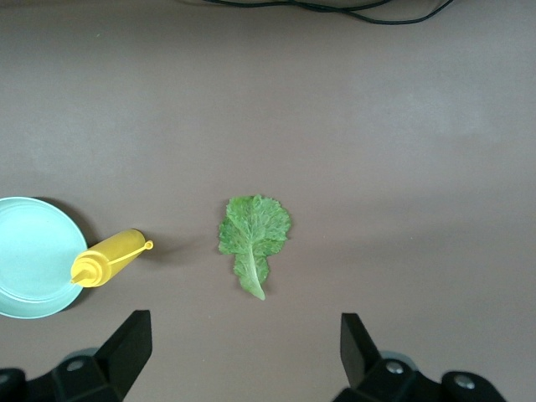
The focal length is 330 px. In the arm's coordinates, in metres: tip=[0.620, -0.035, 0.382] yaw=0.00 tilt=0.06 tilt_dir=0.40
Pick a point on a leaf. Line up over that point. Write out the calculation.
Leaf: pixel (255, 225)
Going straight down, the gripper lands at: (249, 218)
Gap right in the image: about 0.010 m
Gap up in the image: about -0.012 m
Image right, in the arm's axes = (cos(yaw), sin(yaw)) = (cos(0.00), sin(0.00)) = (1.000, 0.000)
Image up, in the arm's axes = (-sin(yaw), cos(yaw)) = (0.000, 1.000)
Move = gap right * image right + gap up * image up = 0.010 * (1.000, 0.000) + (-0.012) * (0.000, 1.000) = (0.010, -0.012) m
New position = tip + move = (0.620, -0.035) + (0.010, -0.012) = (0.630, -0.047) m
Length of the move = sqrt(0.010^2 + (-0.012)^2) = 0.016 m
Lined up to begin with (within 0.02 m)? 0.016 < 0.02, so yes
